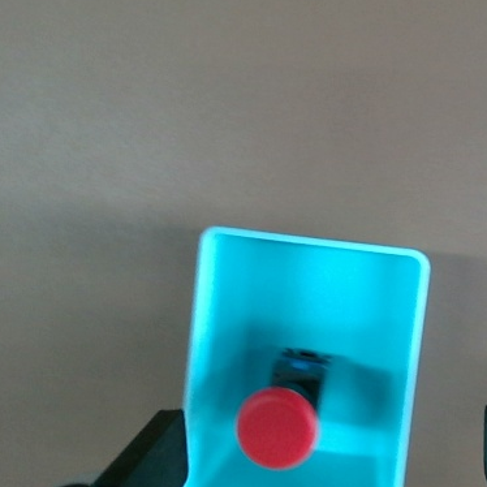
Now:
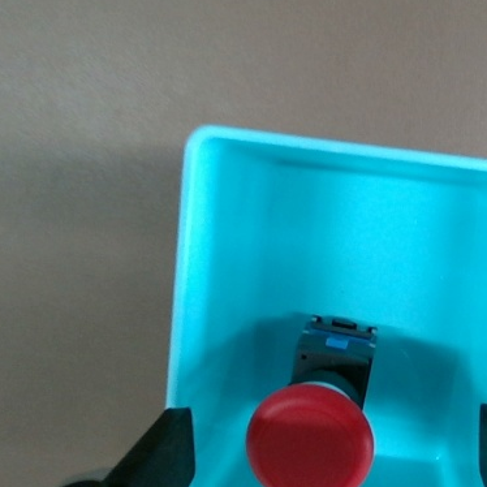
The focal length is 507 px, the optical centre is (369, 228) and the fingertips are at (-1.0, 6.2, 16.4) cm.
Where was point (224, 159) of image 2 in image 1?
[226, 245]
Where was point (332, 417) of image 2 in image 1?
[291, 409]
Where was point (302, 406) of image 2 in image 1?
[271, 402]
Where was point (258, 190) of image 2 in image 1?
[247, 261]
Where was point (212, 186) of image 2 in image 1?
[217, 263]
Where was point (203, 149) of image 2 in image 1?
[212, 240]
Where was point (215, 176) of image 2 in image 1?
[219, 257]
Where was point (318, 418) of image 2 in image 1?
[281, 409]
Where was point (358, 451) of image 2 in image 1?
[307, 430]
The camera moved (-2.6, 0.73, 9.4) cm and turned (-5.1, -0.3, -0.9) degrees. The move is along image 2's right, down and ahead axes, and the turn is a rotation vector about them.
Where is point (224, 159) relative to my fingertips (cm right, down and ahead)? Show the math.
In image 1: (226, 245)
Lens distortion: small
With the camera's turn undone = (226, 245) rotated by (5.1, 0.3, 0.9) degrees = (229, 198)
Disparity in y = 198 - 159 = 39 px
Pixels from centre = 198 - 228 = -30 px
Depth = (focal length × move down - pixels from centre × move ahead) / disparity = (507 × 0.73 - (-30) × 9.4) / 39 = (370.11 - (-282)) / 39 = 652.11 / 39 = 16.7 cm
Right of the camera = (x - centre x) × depth / focal length = (224 - 369) × 16.7 / 507 = -4.8 cm
Down from the camera = (y - centre y) × depth / focal length = (159 - 228) × 16.7 / 507 = -2.3 cm
From the fingertips = (right, down, depth) - fingertips = (-4.8, -2.3, 16.7) - (-1.0, 6.2, 16.4) = (-3.8, -8.5, 0.3) cm
Would the fingertips close on that exact spot? no
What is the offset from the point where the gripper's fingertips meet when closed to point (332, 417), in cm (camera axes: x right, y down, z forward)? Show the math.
In image 1: (291, 409)
Lens distortion: small
With the camera's turn undone = (291, 409) rotated by (5.1, 0.3, 0.9) degrees = (293, 358)
Disparity in y = 358 - 417 = -59 px
Pixels from centre = 358 - 228 = 130 px
Depth = (focal length × move down - pixels from centre × move ahead) / disparity = (507 × 0.73 - 130 × 9.4) / (-59) = (370.11 - 1222) / (-59) = -851.89 / (-59) = 14.4 cm
Right of the camera = (x - centre x) × depth / focal length = (332 - 369) × 14.4 / 507 = -1.1 cm
Down from the camera = (y - centre y) × depth / focal length = (417 - 228) × 14.4 / 507 = 5.4 cm
From the fingertips = (right, down, depth) - fingertips = (-1.1, 5.4, 14.4) - (-1.0, 6.2, 16.4) = (-0.1, -0.8, -2.0) cm
Would the fingertips close on that exact spot? yes
